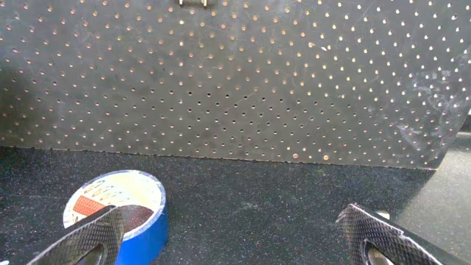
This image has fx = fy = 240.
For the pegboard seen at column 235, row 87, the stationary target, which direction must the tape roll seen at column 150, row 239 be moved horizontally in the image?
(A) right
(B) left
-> A
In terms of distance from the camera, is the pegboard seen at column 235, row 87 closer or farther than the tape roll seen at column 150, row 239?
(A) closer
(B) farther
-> B
